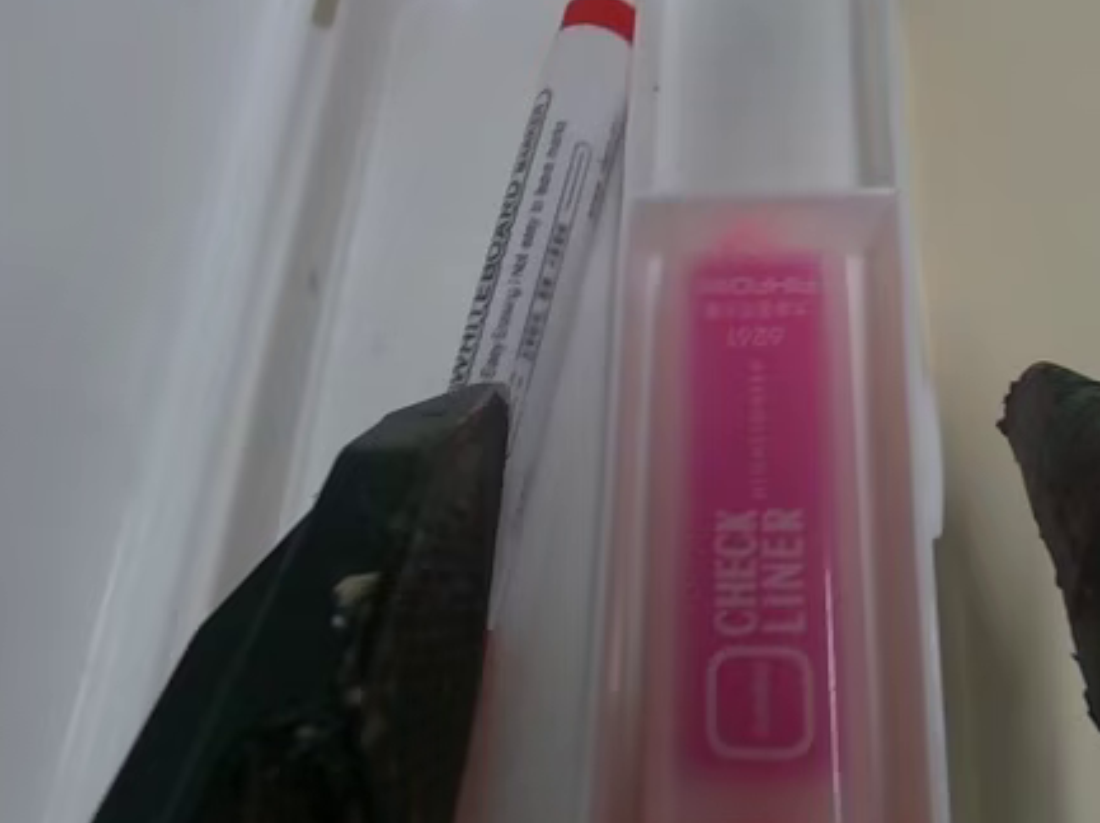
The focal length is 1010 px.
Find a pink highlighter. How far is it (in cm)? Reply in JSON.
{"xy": [755, 742], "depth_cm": 10.9}
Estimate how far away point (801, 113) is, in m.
0.16
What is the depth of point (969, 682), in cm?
12.3
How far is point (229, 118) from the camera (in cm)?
14.6
